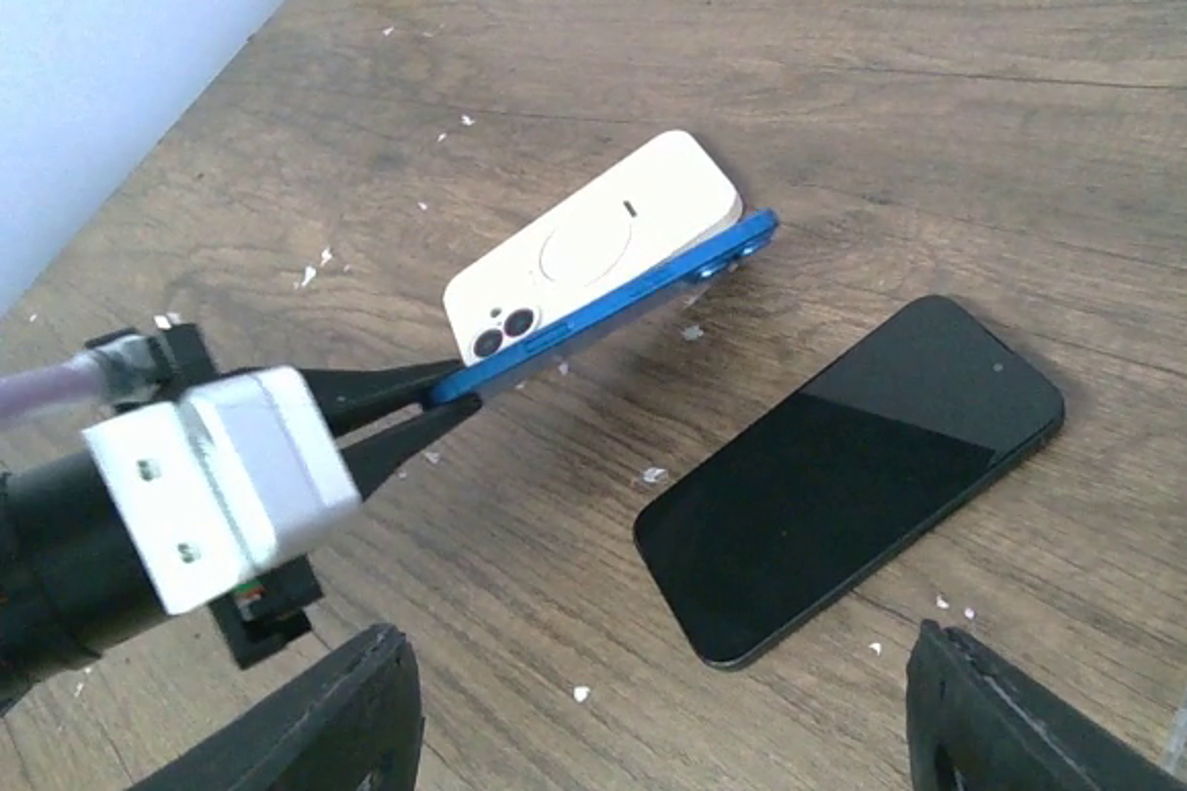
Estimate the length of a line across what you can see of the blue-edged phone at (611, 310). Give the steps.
Real size ≈ 14.7 cm
Edge pixels: (438, 403), (775, 224)
Size in pixels = √((775 − 438)² + (403 − 224)²) = 382 px
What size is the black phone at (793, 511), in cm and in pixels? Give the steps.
Real size ≈ 14.7 cm
Edge pixels: (668, 605), (1009, 349)
Size in pixels = √((1009 − 668)² + (605 − 349)²) = 426 px
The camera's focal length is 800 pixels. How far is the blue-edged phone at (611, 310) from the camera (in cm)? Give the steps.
Distance = focal length × real size ÷ size in pixels = 800 × 14.7 ÷ 382 = 30.8 cm
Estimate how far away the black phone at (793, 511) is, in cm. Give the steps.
Distance = focal length × real size ÷ size in pixels = 800 × 14.7 ÷ 426 = 27.6 cm
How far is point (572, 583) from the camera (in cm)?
31.0
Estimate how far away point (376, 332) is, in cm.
44.1
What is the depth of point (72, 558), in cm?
20.6
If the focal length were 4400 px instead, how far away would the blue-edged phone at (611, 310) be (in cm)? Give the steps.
Distance = focal length × real size ÷ size in pixels = 4400 × 14.7 ÷ 382 = 169.3 cm
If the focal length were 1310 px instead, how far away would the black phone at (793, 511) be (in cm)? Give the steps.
Distance = focal length × real size ÷ size in pixels = 1310 × 14.7 ÷ 426 = 45.2 cm
